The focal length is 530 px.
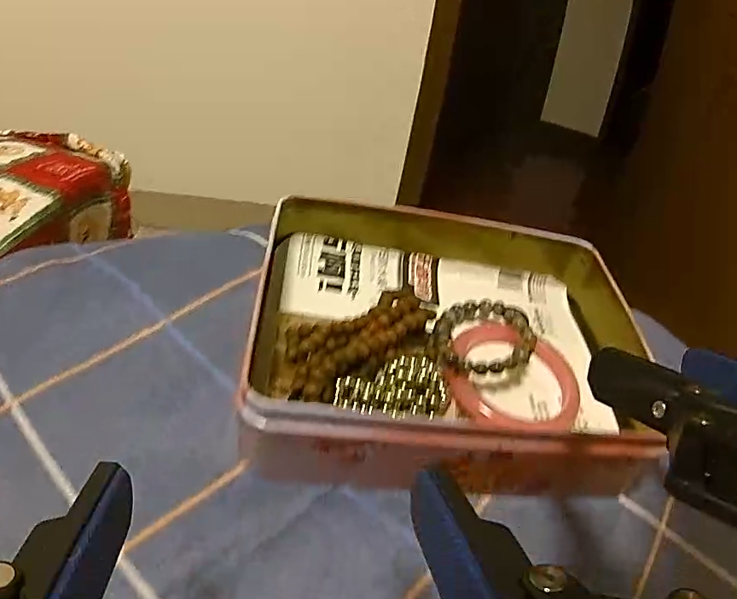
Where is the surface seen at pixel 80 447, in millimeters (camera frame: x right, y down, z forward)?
(-118, 61, 187)

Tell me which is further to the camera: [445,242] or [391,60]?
[391,60]

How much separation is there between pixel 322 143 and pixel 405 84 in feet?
0.881

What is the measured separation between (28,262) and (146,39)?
1097mm

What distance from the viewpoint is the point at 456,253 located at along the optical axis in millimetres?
318

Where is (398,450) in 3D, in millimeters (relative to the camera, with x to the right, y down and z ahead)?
(12, 56, 192)

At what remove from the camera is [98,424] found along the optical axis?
19.8 centimetres

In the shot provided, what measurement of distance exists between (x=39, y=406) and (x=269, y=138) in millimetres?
1209

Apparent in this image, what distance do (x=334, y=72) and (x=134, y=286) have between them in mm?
1092

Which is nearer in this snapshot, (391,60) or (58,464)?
(58,464)

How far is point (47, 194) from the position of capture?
0.361 meters

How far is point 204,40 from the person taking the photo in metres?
1.126

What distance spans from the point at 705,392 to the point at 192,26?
51.06 inches

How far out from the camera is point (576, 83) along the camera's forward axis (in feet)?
9.059

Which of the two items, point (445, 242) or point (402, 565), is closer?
point (402, 565)

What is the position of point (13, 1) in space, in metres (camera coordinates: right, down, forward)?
(-0.861, -0.805, 0.961)

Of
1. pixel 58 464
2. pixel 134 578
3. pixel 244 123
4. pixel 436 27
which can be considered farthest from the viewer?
pixel 244 123

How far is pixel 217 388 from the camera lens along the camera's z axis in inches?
9.14

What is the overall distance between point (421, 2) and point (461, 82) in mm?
1749

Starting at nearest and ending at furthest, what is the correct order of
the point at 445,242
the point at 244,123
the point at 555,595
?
the point at 555,595
the point at 445,242
the point at 244,123

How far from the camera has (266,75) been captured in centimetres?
120.0

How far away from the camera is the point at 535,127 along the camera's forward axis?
2939 mm

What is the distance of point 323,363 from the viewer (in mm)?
229
